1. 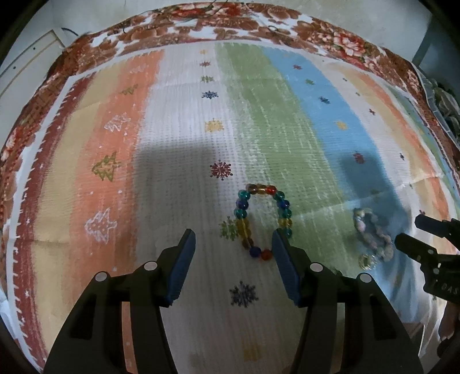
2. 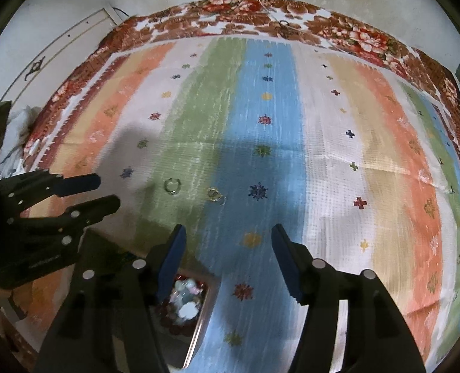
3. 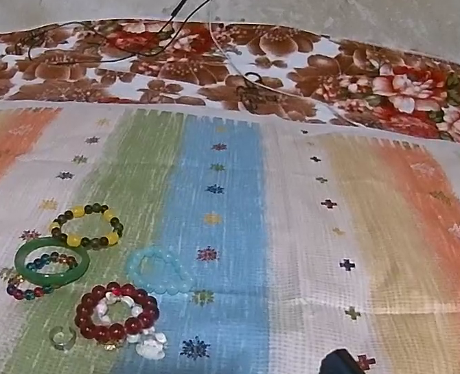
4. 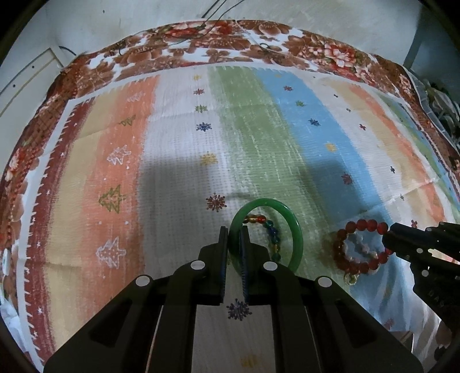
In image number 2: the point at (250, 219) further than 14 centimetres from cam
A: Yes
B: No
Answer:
A
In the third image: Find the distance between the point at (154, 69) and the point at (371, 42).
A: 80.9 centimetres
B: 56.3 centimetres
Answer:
B
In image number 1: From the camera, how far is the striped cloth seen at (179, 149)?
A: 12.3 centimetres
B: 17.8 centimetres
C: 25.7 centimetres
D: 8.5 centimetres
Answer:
B
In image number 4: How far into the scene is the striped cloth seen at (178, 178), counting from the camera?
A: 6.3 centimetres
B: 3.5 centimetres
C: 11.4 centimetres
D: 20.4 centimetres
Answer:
D
